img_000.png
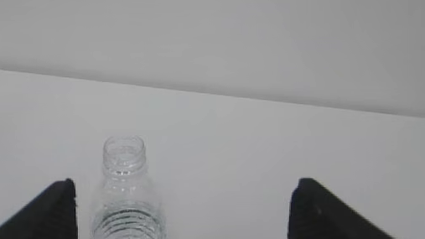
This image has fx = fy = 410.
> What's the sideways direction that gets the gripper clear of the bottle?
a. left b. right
b. right
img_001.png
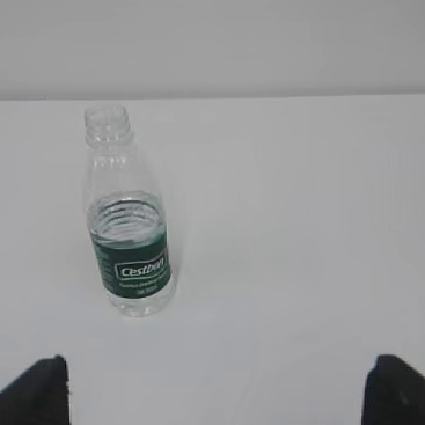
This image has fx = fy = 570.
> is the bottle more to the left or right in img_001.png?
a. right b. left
b. left
